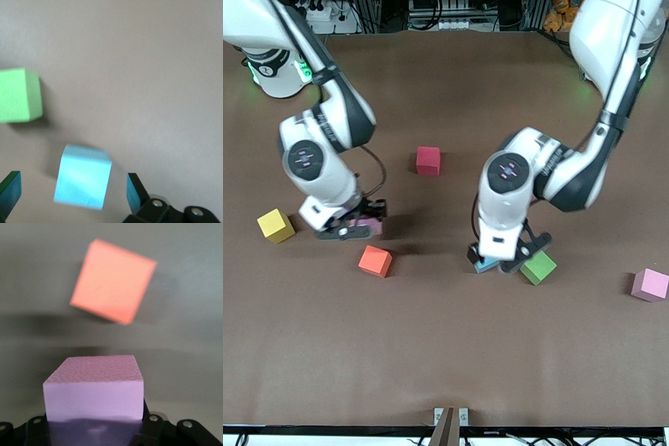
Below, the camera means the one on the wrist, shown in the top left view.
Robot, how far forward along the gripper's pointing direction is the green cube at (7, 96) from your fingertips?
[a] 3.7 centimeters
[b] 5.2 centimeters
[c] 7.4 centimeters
b
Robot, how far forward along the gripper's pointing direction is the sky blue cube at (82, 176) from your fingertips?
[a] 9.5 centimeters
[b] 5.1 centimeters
b
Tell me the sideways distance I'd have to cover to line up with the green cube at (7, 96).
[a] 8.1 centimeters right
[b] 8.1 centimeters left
b
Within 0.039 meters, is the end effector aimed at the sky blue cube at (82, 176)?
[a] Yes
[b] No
a
